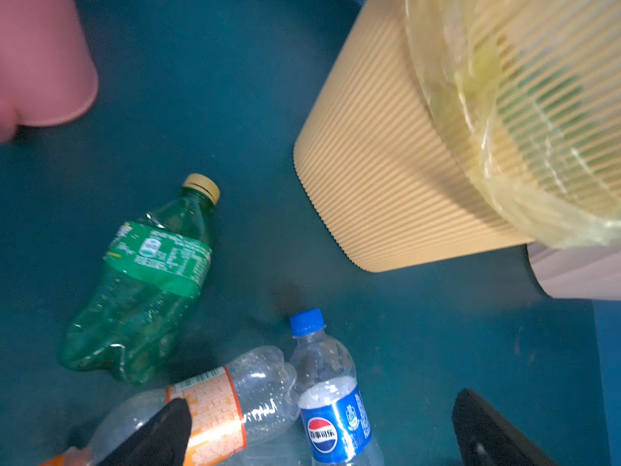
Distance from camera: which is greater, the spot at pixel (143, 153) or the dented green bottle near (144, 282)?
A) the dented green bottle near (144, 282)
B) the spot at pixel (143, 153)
B)
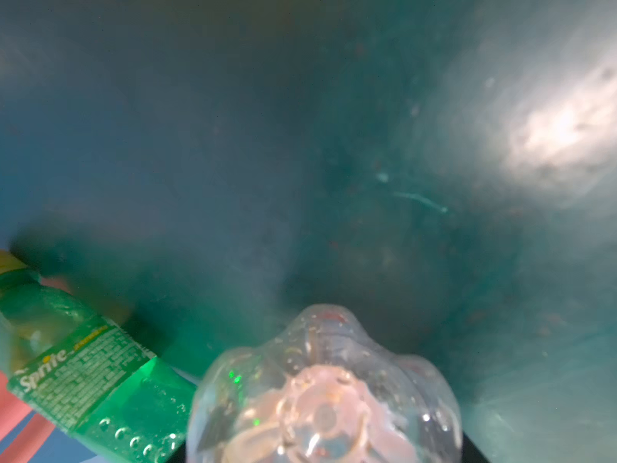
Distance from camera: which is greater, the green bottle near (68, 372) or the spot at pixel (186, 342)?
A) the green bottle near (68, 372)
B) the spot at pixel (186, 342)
B)
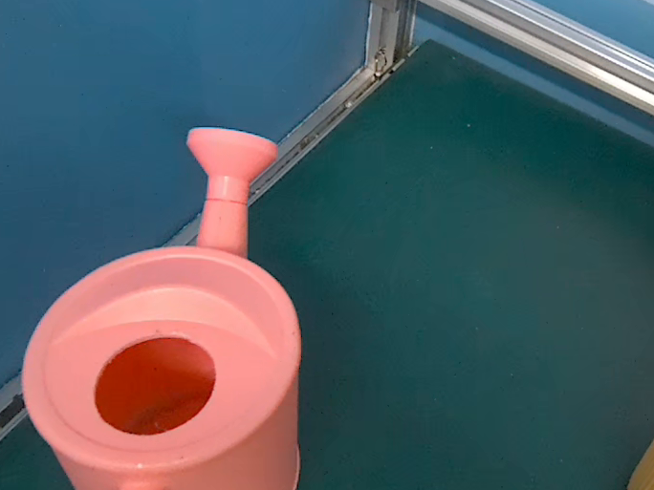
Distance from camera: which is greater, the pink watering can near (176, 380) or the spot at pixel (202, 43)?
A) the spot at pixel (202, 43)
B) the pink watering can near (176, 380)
A)
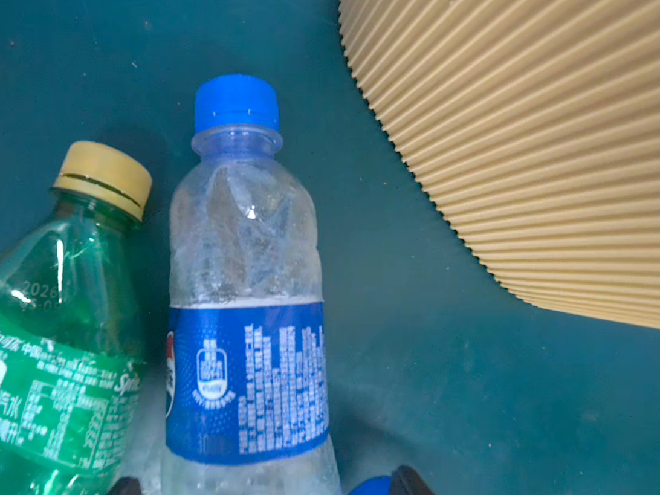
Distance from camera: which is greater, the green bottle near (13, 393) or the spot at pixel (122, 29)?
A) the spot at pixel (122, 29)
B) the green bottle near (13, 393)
A)
